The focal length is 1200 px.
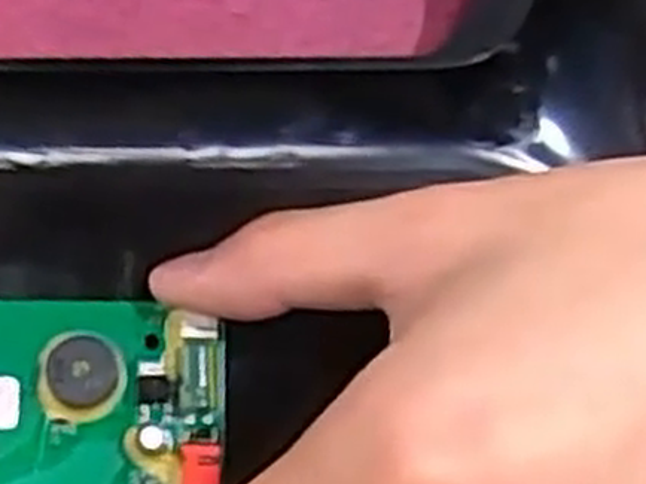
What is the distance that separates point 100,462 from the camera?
0.23 meters

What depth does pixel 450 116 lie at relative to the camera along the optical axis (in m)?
0.27

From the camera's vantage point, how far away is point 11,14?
0.27 metres

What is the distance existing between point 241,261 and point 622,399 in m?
0.08

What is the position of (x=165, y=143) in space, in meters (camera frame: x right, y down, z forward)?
(-0.034, -0.021, 0.257)

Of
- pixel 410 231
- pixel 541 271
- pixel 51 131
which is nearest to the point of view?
pixel 541 271

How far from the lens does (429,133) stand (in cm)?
26.8

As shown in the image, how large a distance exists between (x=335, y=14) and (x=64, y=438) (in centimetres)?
11.4

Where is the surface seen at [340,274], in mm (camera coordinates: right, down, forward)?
(3, 6, 215)

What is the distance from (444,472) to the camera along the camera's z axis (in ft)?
0.56

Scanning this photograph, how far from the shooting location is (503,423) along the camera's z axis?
17.2 centimetres

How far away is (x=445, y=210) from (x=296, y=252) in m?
0.03

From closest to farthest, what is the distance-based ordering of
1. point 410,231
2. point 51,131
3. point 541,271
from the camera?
point 541,271 → point 410,231 → point 51,131

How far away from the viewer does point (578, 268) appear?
0.615 feet

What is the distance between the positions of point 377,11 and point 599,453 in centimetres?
13.7

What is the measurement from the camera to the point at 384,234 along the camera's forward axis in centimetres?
21.3

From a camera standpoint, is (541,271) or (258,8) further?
(258,8)

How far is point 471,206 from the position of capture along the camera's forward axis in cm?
20.9

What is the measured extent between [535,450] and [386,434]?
0.067ft

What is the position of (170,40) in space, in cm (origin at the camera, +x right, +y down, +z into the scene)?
(-3.5, -4.6, 27.1)

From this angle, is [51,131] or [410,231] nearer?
[410,231]

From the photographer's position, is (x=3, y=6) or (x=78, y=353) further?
(x=3, y=6)
